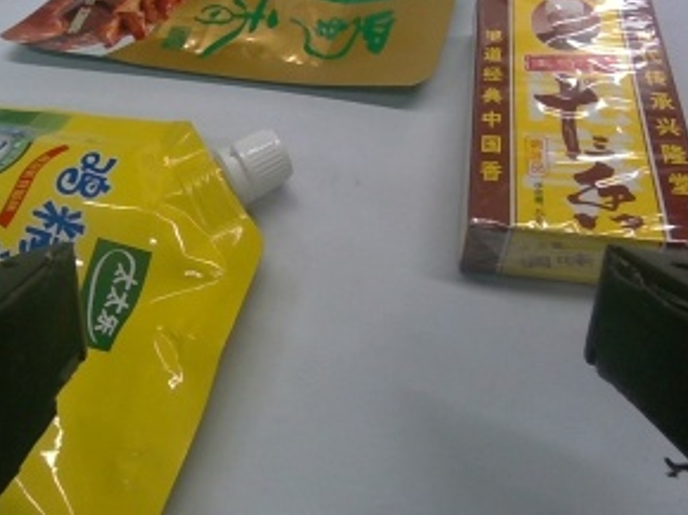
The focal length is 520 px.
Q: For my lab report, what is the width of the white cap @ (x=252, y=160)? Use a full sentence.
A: The white cap @ (x=252, y=160) is roughly 22 mm across.
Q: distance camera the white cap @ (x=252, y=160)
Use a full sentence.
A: The white cap @ (x=252, y=160) has a depth from the camera of 170 mm.
